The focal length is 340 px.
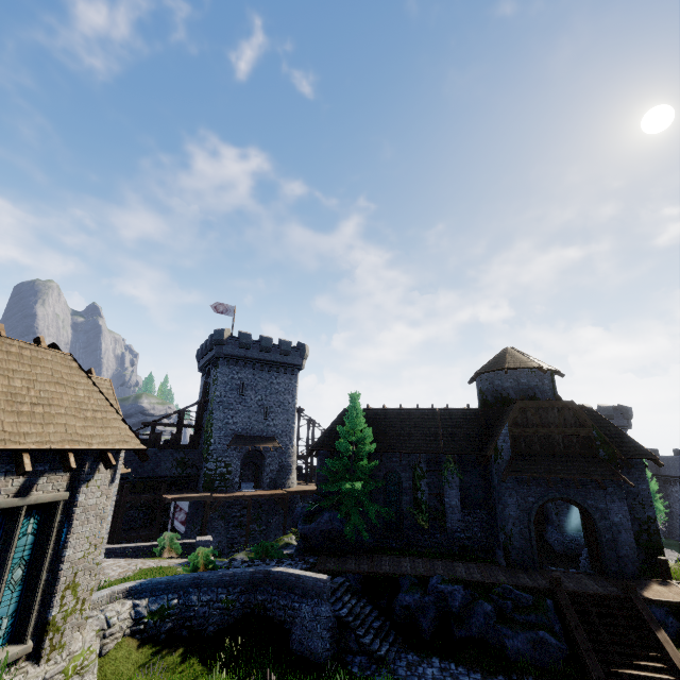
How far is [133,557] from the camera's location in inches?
836

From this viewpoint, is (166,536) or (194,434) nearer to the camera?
(166,536)

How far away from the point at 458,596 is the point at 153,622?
1283cm

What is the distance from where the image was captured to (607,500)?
60.4 ft

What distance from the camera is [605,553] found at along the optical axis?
694 inches

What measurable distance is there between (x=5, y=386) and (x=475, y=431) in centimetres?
2440

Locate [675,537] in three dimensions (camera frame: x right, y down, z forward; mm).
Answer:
(45415, 26702, 46062)

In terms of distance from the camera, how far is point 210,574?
49.4ft

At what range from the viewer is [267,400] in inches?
1572

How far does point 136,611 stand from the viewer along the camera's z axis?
43.5 ft

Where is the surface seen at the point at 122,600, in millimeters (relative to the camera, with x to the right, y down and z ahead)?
(-8503, 10207, 13305)

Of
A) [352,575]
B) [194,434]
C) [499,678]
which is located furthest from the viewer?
[194,434]

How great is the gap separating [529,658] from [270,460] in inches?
1157

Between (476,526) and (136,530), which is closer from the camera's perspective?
(476,526)

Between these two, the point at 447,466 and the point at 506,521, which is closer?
the point at 506,521

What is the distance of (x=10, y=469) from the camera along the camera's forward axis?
898 cm

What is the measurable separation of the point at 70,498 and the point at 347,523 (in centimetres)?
1456

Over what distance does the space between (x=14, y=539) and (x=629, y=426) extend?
209ft

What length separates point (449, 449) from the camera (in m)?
23.3

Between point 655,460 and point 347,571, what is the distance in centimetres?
1946

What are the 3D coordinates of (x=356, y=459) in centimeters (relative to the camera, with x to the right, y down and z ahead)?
(113, 821, 2334)

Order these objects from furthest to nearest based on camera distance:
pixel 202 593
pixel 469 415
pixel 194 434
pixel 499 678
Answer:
pixel 194 434
pixel 469 415
pixel 202 593
pixel 499 678

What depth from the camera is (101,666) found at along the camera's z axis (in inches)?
459
